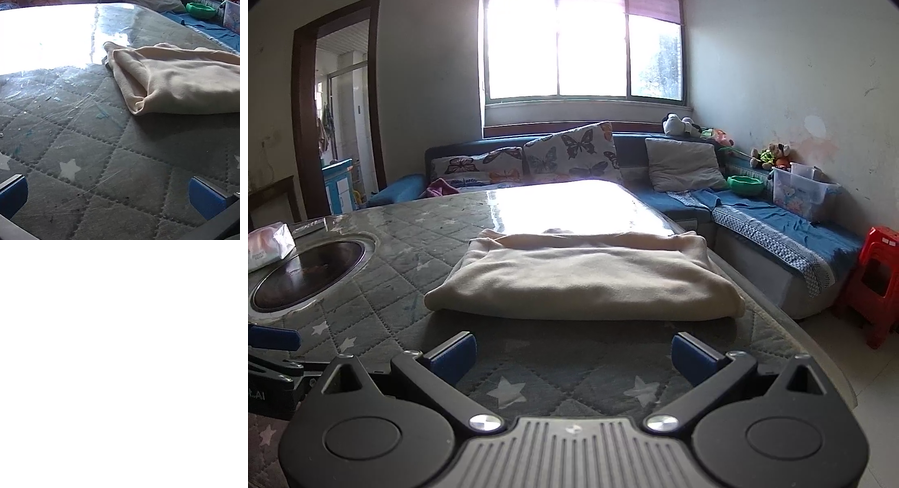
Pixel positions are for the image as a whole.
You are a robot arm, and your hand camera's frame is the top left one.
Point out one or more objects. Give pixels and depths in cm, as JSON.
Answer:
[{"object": "cream garment", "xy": [195, 82], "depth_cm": 28.4}, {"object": "quilted grey table cover", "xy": [47, 122], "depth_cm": 23.5}]

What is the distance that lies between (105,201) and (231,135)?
16.2 centimetres

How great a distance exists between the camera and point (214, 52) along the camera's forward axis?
0.389 metres

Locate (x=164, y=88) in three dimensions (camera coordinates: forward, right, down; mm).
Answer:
(252, 45, -32)

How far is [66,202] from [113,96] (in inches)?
5.73

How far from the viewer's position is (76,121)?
0.793 feet

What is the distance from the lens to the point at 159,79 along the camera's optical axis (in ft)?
0.874

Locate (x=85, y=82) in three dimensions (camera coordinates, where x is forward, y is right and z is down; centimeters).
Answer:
(30.1, -4.2, -4.6)

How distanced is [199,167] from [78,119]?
4.85 inches

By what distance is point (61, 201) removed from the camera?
0.169 meters

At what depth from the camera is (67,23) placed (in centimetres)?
49.0

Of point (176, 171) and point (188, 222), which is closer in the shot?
point (188, 222)

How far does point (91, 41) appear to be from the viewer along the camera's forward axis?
1.349 feet

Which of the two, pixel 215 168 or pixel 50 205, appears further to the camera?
pixel 215 168

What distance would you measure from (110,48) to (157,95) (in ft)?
0.488

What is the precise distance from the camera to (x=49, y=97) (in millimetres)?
268

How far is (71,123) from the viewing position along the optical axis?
9.38 inches

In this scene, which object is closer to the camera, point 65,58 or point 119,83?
point 119,83
